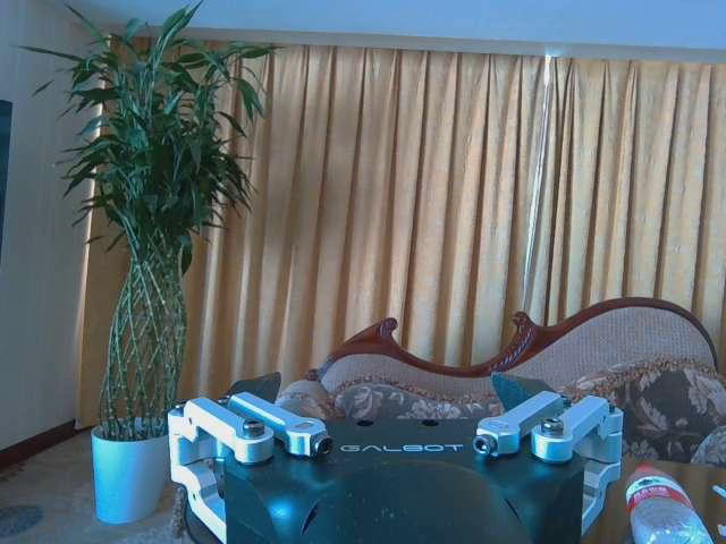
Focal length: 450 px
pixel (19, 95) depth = 2.08 m
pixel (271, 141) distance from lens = 2.55 m
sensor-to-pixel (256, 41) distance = 2.50 m
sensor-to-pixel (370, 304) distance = 2.50 m
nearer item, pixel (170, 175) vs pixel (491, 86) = Pixel (170, 175)
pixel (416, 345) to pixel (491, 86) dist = 1.49 m
